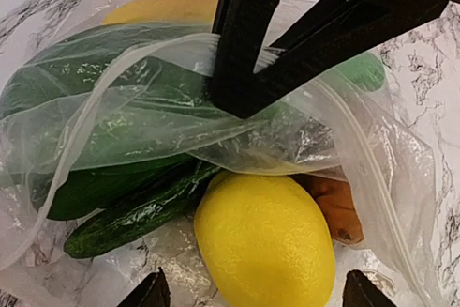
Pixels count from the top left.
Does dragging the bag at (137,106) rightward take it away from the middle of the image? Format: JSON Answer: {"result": "no"}
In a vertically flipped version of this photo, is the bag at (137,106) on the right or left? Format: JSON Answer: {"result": "left"}
